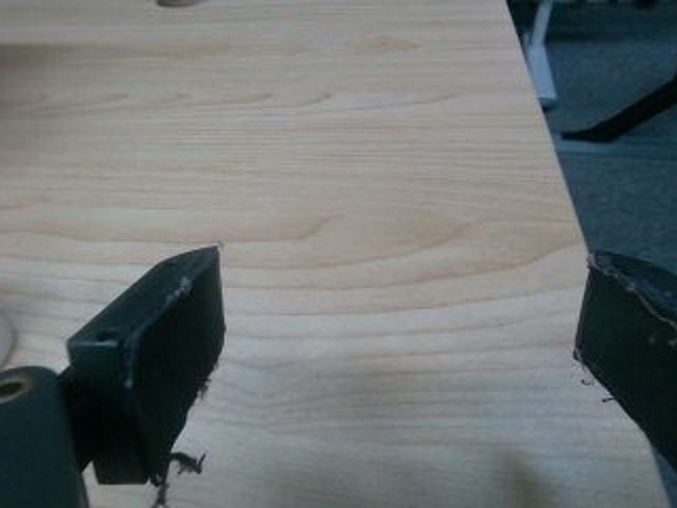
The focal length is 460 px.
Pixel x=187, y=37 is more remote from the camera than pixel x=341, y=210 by 0.14 metres.
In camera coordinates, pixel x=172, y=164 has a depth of 0.21 metres.
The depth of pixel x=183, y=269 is 0.08 metres.
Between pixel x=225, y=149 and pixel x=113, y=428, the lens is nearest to pixel x=113, y=428.
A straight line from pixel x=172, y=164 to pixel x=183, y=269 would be 0.15 metres long.
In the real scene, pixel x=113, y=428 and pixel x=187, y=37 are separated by 0.32 metres, point to point.
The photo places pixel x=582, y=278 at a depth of 0.15 metres.
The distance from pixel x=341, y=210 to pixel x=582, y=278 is 0.09 metres.
